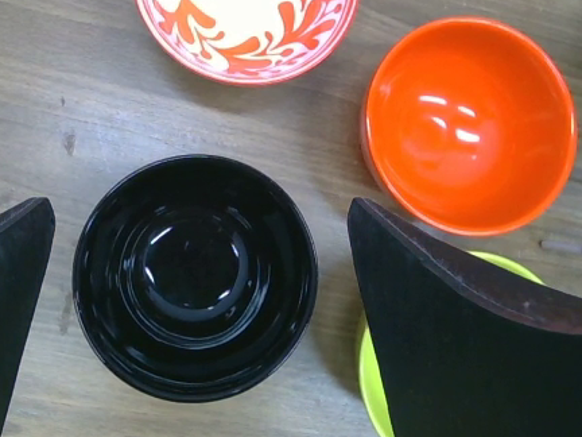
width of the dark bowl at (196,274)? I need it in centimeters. ~11.1cm.
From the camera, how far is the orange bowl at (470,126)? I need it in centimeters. ~29.4cm.
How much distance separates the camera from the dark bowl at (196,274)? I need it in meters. ~0.283m.
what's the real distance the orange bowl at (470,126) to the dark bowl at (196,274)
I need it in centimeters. ~17.3cm.
